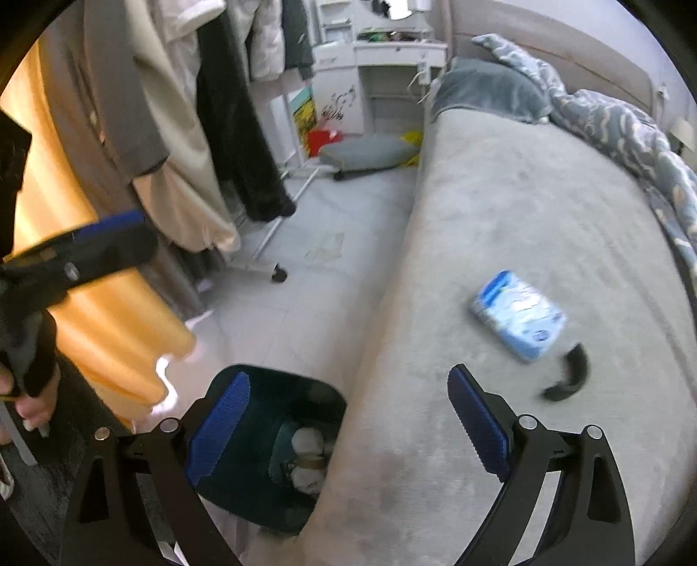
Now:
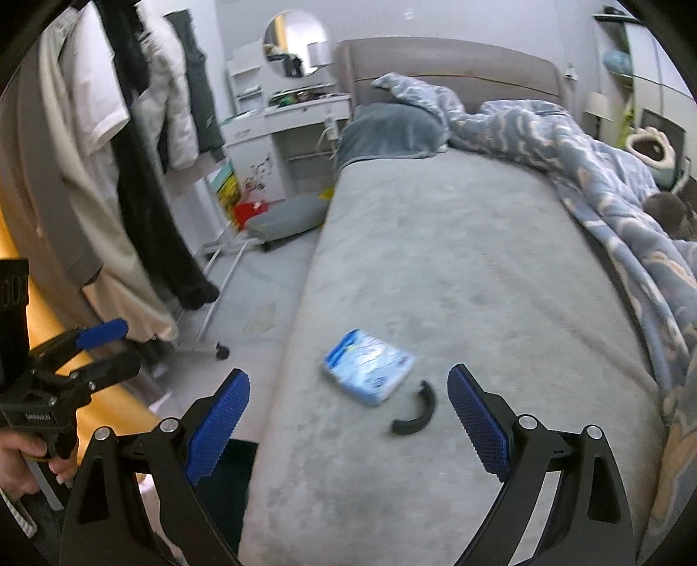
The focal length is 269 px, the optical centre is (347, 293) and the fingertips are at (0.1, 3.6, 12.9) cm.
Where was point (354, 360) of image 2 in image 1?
[510, 305]
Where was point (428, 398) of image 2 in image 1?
[578, 364]
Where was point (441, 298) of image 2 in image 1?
[574, 262]
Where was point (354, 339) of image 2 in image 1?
[507, 281]
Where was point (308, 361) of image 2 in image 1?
[444, 296]
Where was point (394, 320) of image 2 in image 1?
[537, 271]
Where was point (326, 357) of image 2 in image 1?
[479, 294]
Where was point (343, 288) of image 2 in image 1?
[475, 224]
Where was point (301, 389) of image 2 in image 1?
[438, 329]
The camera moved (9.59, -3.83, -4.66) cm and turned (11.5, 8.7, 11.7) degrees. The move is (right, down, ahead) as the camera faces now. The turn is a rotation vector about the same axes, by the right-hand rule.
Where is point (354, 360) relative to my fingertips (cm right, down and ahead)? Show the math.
Match in image 1: (510, 305)
Lens distortion: too large to triangulate
Estimated depth ≈ 24.3 cm
Right of the camera ≈ 0.6 cm
Down from the camera ≈ 6.2 cm
From the fingertips = (right, down, depth) − fingertips = (0.6, 6.2, 24.3) − (0.1, 3.6, 12.9) = (0.5, 2.6, 11.4) cm
Between the fingers? no
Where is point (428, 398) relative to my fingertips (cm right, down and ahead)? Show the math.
Match in image 1: (578, 364)
Lens distortion: too large to triangulate
Estimated depth ≈ 21.0 cm
Right of the camera ≈ 6.9 cm
Down from the camera ≈ 9.0 cm
From the fingertips = (right, down, depth) − fingertips = (6.9, 9.0, 21.0) − (0.1, 3.6, 12.9) = (6.8, 5.4, 8.1) cm
Between the fingers? no
